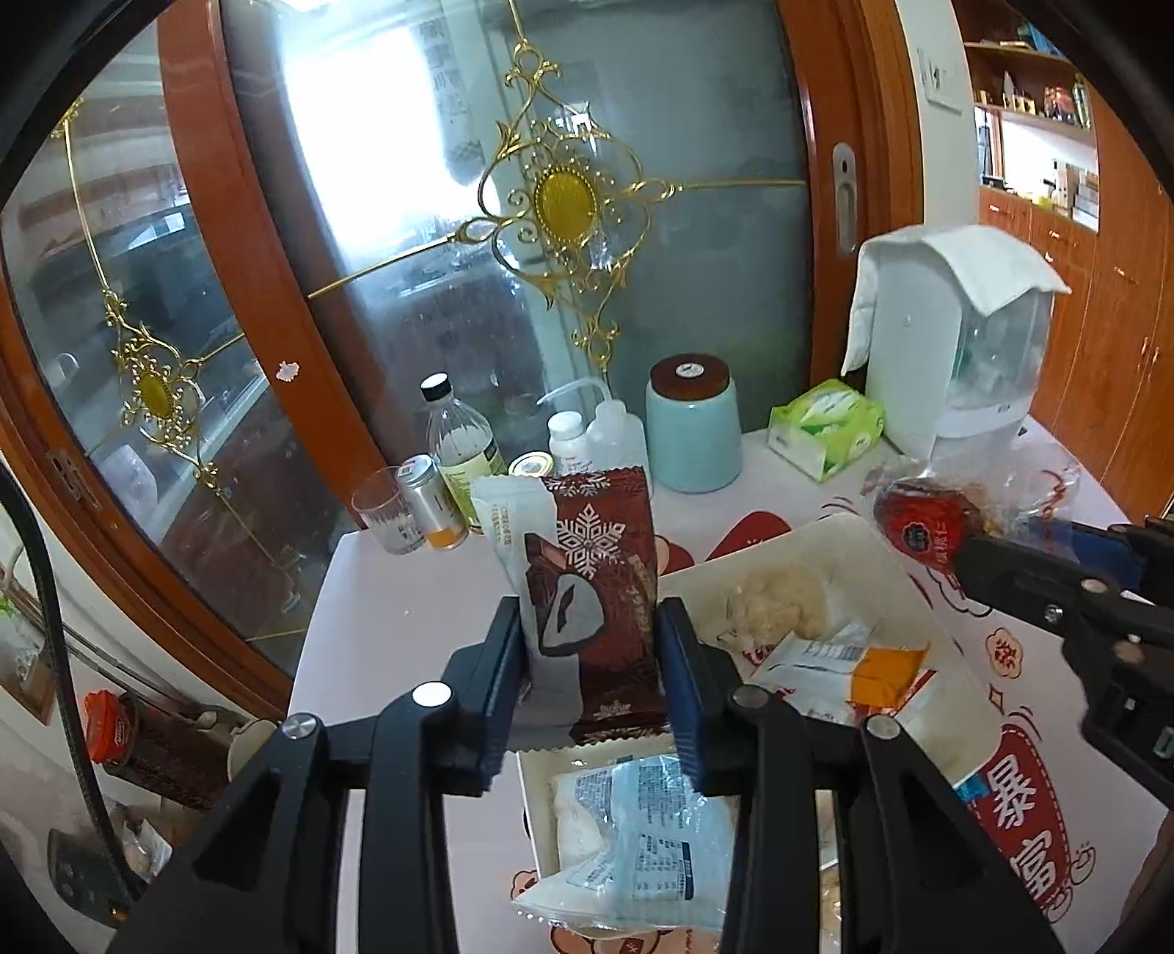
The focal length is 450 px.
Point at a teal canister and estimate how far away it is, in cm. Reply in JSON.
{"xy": [693, 425], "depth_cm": 45.5}
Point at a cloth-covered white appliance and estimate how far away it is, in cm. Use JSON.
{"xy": [954, 337], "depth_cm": 31.8}
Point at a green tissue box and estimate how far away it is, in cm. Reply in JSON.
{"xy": [825, 428], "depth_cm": 46.1}
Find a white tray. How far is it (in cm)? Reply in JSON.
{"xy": [828, 532], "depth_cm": 34.8}
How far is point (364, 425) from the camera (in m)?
0.510
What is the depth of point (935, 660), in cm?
24.7
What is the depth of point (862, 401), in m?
0.473
